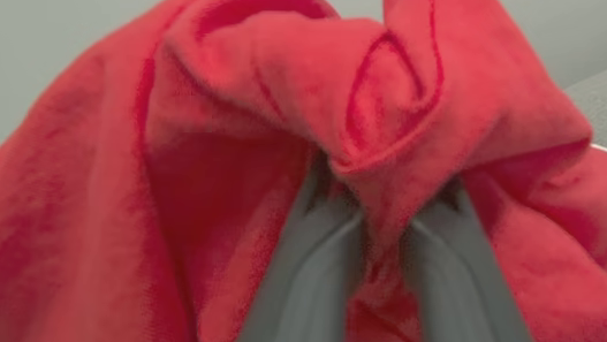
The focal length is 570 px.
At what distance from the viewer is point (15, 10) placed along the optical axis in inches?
21.92

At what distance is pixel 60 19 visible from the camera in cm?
57.8

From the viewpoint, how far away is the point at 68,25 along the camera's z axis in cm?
58.4

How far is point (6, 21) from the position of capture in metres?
0.558

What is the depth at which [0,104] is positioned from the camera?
1.938 ft
